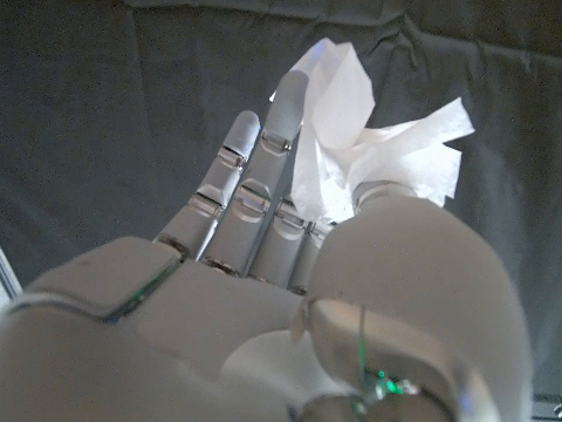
What's the distance between the spot at pixel [516, 53] and the spot at pixel [108, 109], in inches? Just the number. 25.7
What's the distance between the spot at pixel [411, 66] and the spot at pixel [500, 143], in inches? Just the number. 8.2
What's the distance between the spot at pixel [166, 158] and the spot at pixel [500, 82], in inches? Just the number. 22.3
